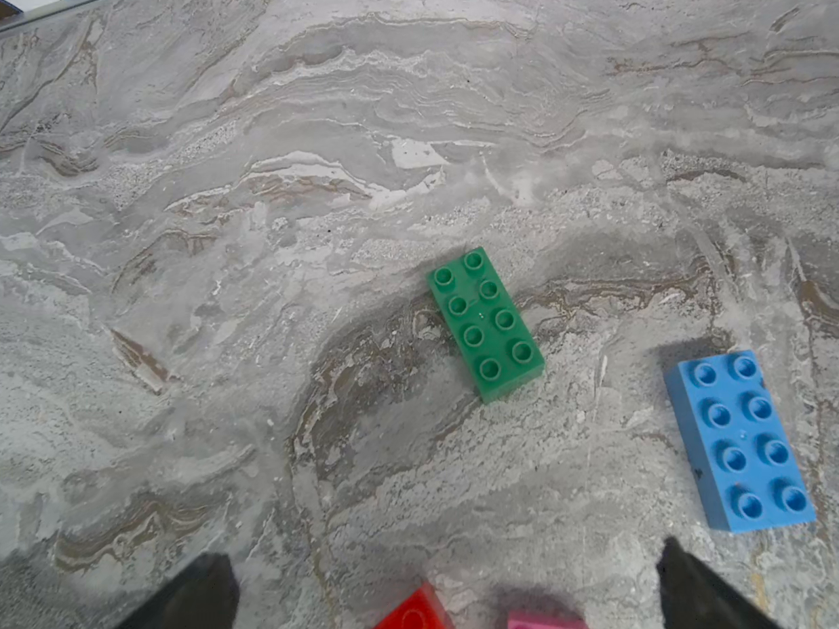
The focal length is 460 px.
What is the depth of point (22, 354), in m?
0.257
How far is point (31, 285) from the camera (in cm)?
27.4
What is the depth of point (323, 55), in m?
0.311
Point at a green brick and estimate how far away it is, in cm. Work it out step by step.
Position in the image: (481, 315)
Opposite edges: (454, 261), (517, 387)
Size in the image = √((517 − 454)² + (387 − 261)²) = 141 px
Real size ≈ 6.5 cm
Depth = focal length × real size / size in the image = 460 × 6.5 / 141 = 21.2 cm
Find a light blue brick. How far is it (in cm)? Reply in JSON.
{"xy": [734, 437], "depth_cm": 18.4}
